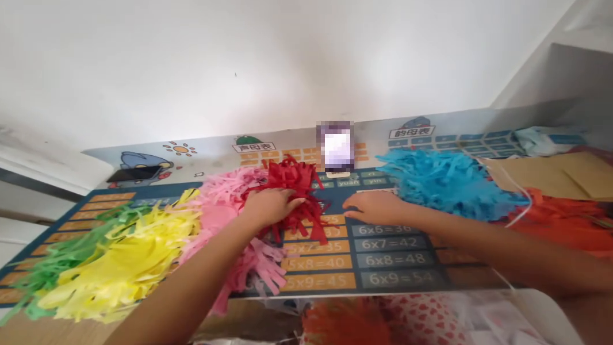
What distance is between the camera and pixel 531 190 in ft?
1.02

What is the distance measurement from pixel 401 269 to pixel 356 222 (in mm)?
138

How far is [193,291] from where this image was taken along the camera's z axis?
0.23 m

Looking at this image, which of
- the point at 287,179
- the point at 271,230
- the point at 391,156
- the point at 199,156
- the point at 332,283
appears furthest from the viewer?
the point at 199,156

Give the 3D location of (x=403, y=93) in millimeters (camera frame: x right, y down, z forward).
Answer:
(237, -254, 445)

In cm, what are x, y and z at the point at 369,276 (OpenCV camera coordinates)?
(11.3, 24.9, 29.8)

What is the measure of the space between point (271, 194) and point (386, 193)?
8.43 inches

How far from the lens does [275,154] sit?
2.076ft

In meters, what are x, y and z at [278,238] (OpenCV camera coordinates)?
(-0.061, 0.193, 0.390)

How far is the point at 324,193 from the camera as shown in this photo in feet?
1.53

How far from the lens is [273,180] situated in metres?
0.50

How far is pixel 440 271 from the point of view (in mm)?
287

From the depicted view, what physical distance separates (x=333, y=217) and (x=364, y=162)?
244mm

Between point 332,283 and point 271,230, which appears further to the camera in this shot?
point 271,230

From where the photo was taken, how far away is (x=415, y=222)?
0.861 ft

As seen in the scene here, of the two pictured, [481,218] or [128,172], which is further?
[128,172]

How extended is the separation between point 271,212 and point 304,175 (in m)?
0.22

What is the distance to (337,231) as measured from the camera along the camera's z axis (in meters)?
0.38

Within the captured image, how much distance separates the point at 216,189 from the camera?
18.84 inches

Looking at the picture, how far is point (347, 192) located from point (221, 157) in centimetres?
46.2

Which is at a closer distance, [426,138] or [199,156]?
[426,138]

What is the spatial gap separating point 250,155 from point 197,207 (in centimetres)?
27.6

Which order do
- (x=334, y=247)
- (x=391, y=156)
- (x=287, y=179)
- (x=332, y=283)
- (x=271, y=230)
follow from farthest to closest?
(x=391, y=156) > (x=287, y=179) > (x=271, y=230) > (x=334, y=247) > (x=332, y=283)
